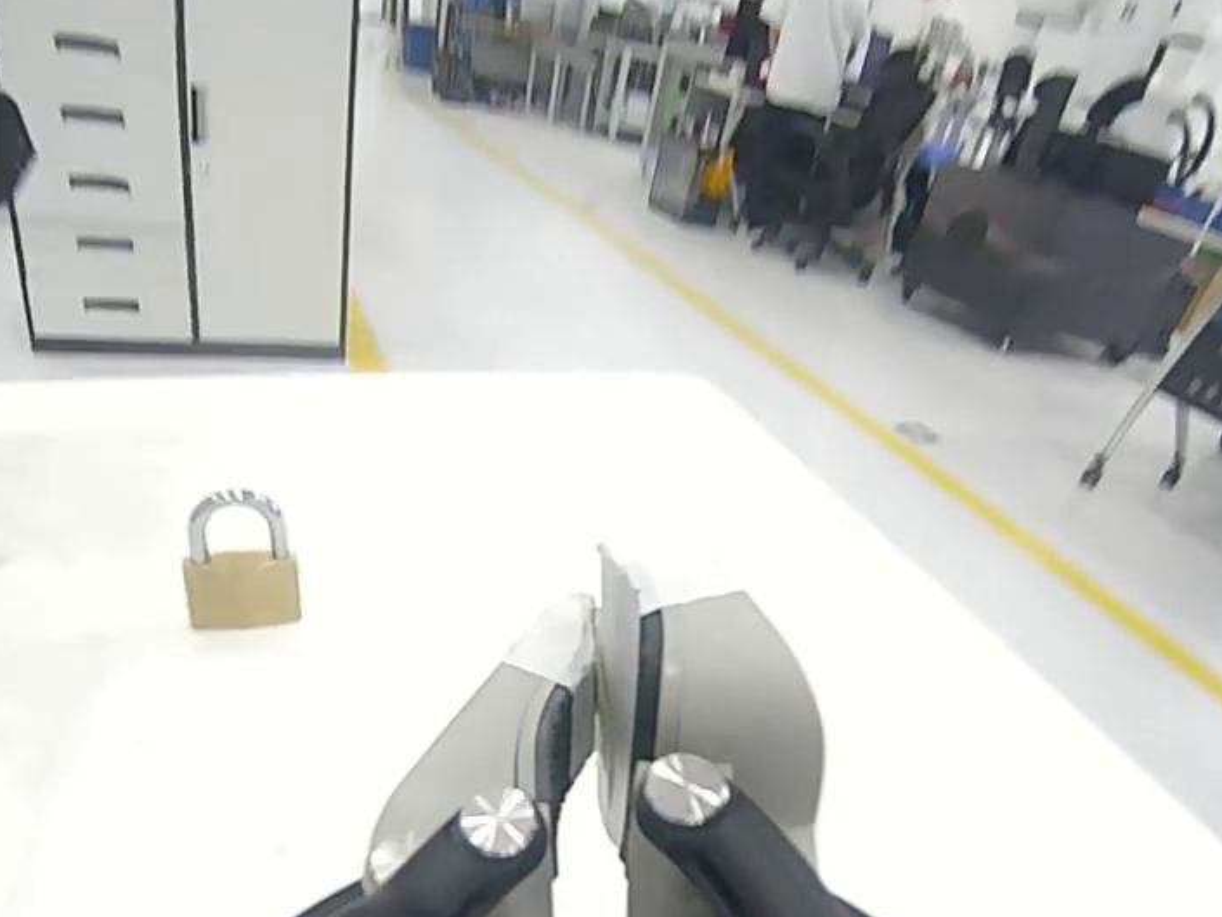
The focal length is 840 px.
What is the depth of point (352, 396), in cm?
56.1
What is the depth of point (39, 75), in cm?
154.8
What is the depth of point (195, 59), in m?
1.655
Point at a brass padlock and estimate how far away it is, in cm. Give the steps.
Pixel: (233, 588)
Endpoints: (184, 564), (290, 555)
Size in the image = √((290 − 184)² + (564 − 555)²) = 106 px
Real size ≈ 4.2 cm
Distance from the camera = focal length × real size ÷ size in the image = 840 × 4.2 ÷ 106 = 33.3 cm
